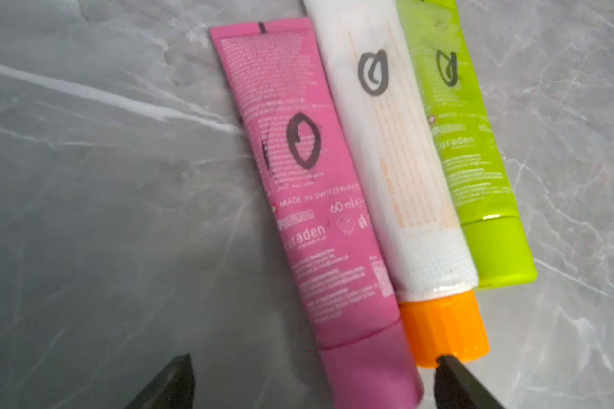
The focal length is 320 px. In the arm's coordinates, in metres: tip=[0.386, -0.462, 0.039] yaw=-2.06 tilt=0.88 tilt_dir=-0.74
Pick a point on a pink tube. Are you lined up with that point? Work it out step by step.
Pink tube: at (312, 209)
Going straight down, the gripper lands at: (323, 370)
Gap right in the image ≈ -0.005 m
Gap up in the image ≈ 0.046 m
Image right, in the arm's axes = (cos(yaw), sin(yaw)) = (cos(-2.06), sin(-2.06)) = (-0.470, -0.883)
Image up, in the arm's axes = (-sin(yaw), cos(yaw)) = (0.883, -0.470)
Move = gap right × image right + gap up × image up = -0.005 × (-0.470, -0.883) + 0.046 × (0.883, -0.470) = (0.043, -0.017) m
Target = tip + move = (0.386, -0.462) + (0.043, -0.017) = (0.429, -0.479) m
Length of the move = √(0.043² + (-0.017)²) = 0.046 m
Lined up (within 0.02 m)? 0.046 ≥ 0.02, so no
